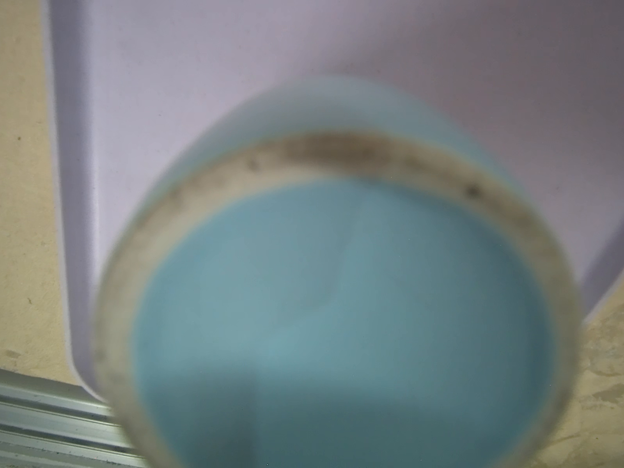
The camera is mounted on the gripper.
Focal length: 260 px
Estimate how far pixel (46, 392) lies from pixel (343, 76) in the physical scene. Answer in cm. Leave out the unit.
26.9
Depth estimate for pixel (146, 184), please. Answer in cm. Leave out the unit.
13.2
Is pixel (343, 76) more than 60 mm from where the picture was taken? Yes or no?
Yes
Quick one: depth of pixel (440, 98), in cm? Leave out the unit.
11.1
